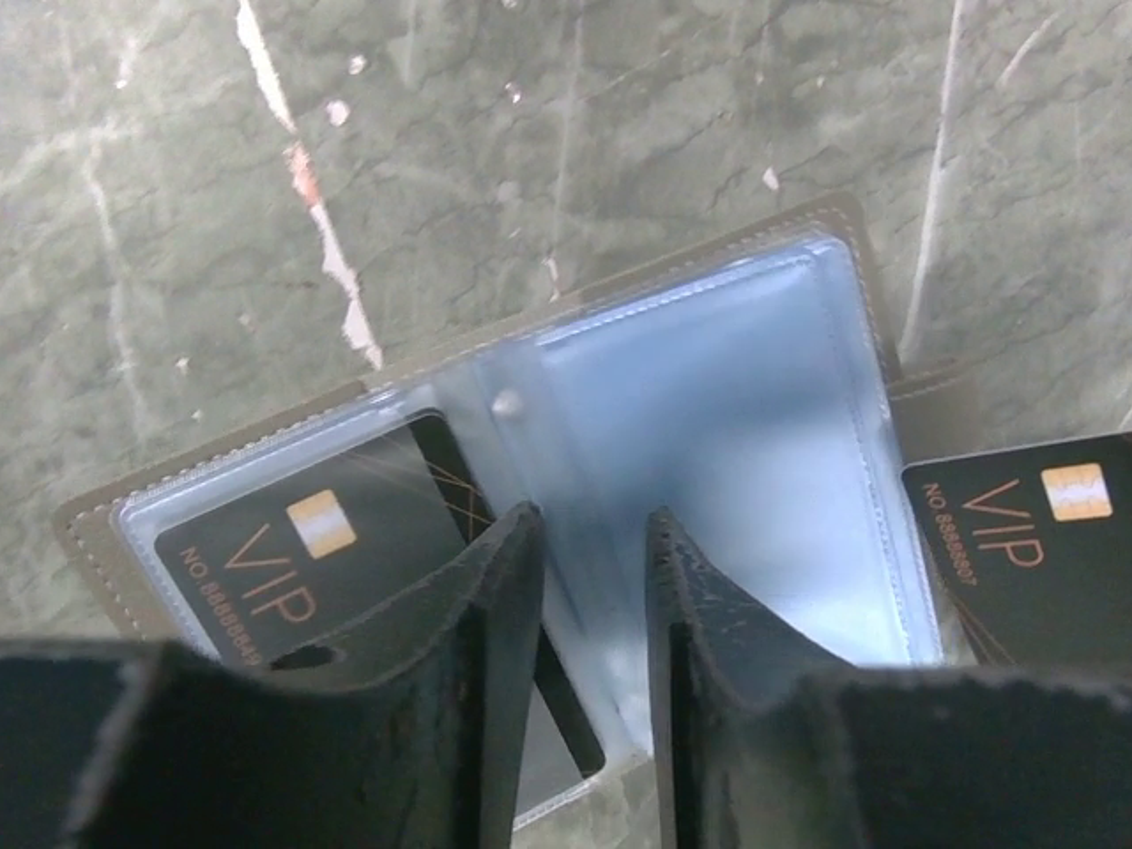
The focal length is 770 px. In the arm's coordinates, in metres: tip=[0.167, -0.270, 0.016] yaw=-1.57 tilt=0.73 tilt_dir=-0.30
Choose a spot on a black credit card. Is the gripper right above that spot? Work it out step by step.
Black credit card: at (1070, 526)
Where the gripper would land: (588, 512)
Gap right in the picture ≈ 0.073 m
Gap up in the picture ≈ 0.006 m
Picture right, in the arm's axes = (cos(yaw), sin(yaw)) = (cos(-1.57), sin(-1.57)) = (0.001, -1.000)
Picture up, in the arm's axes = (-sin(yaw), cos(yaw)) = (1.000, 0.001)
Move = gap right * picture right + gap up * picture up = 0.073 * (0.001, -1.000) + 0.006 * (1.000, 0.001) = (0.006, -0.073) m
Goal = tip + move = (0.167, -0.270) + (0.006, -0.073) = (0.173, -0.343) m
Distance to move = sqrt(0.006^2 + (-0.073)^2) = 0.073 m
Lined up (within 0.02 m)? 0.073 >= 0.02, so no
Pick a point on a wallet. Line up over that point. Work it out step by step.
Wallet: at (701, 393)
Where the gripper would land: (588, 512)
Gap right in the picture ≈ 0.023 m
Gap up in the picture ≈ 0.023 m
Picture right, in the arm's axes = (cos(yaw), sin(yaw)) = (cos(-1.57), sin(-1.57)) = (0.001, -1.000)
Picture up, in the arm's axes = (-sin(yaw), cos(yaw)) = (1.000, 0.001)
Move = gap right * picture right + gap up * picture up = 0.023 * (0.001, -1.000) + 0.023 * (1.000, 0.001) = (0.023, -0.023) m
Goal = tip + move = (0.167, -0.270) + (0.023, -0.023) = (0.190, -0.293) m
Distance to move = sqrt(0.023^2 + (-0.023)^2) = 0.033 m
Lined up to begin with (within 0.02 m)? 0.033 >= 0.02, so no
